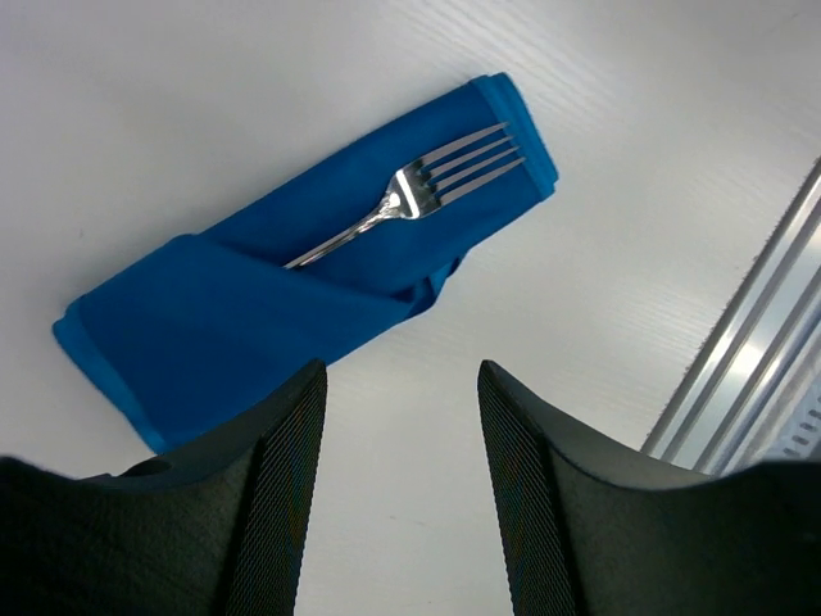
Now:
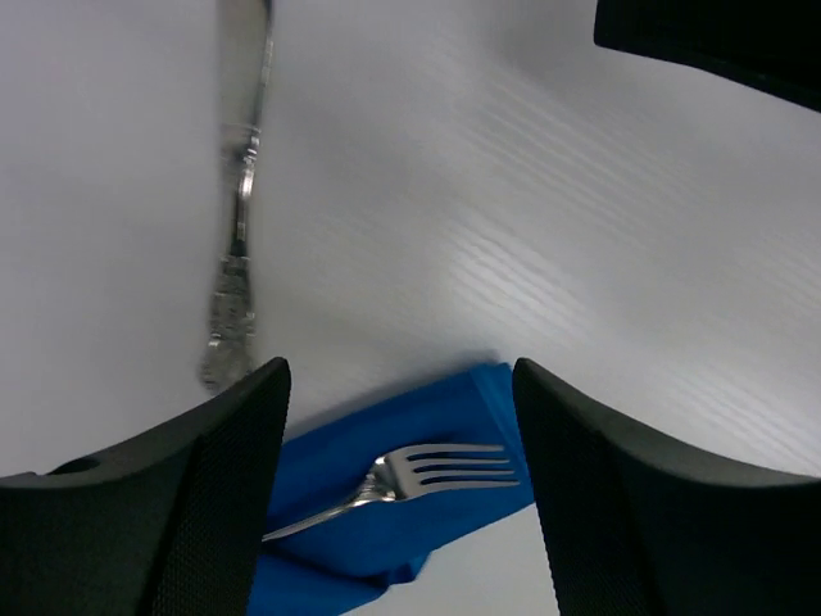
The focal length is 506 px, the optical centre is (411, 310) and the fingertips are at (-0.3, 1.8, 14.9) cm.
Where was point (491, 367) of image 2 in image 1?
[490, 76]
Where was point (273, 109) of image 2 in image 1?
out of view
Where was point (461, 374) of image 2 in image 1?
[461, 86]
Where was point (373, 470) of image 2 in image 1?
[391, 186]
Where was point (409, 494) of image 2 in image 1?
[421, 213]
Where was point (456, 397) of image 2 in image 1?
[461, 102]
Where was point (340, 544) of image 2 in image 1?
[370, 263]
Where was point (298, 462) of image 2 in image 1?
[320, 183]
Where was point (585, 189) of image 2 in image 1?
out of view
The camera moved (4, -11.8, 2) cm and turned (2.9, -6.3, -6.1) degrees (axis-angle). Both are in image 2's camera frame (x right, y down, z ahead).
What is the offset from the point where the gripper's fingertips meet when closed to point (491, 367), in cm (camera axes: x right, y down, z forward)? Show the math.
Same point in image 1: (490, 76)
Lens distortion: small
With the camera's turn undone = (490, 76) rotated by (-2.9, 6.3, 6.1) degrees = (569, 113)
Disparity in y = 113 − 367 = -254 px
Pixels from centre = 113 − 310 = -197 px
Depth = (focal length × move down − pixels from centre × move ahead) ÷ disparity = (506 × (-11.8) − (-197) × 2) ÷ (-254) = (-5970.8 − (-394)) ÷ (-254) = -5576.8 ÷ (-254) = 22.0 cm
Right of the camera = (x − centre x) × depth ÷ focal length = (491 − 411) × 22.0 ÷ 506 = 3.5 cm
Down from the camera = (y − centre y) × depth ÷ focal length = (367 − 310) × 22.0 ÷ 506 = 2.5 cm
From the fingertips = (right, down, depth) − fingertips = (3.5, 2.5, 22.0) − (-0.3, 1.8, 14.9) = (3.8, 0.7, 7.1) cm
Is that point where the fingertips would close? no
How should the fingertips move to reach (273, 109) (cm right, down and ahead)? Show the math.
Same point in image 1: out of view, so can't triangulate
Estimated depth ≈ 19.7 cm
Right of the camera = (x − centre x) × depth ÷ focal length = (273 − 411) × 19.7 ÷ 506 = -5.4 cm
Down from the camera = (y − centre y) × depth ÷ focal length = (109 − 310) × 19.7 ÷ 506 = -7.8 cm
From the fingertips = (right, down, depth) − fingertips = (-5.4, -7.8, 19.7) − (-0.3, 1.8, 14.9) = (-5.1, -9.6, 4.8) cm
Is that point where the fingertips would close? no
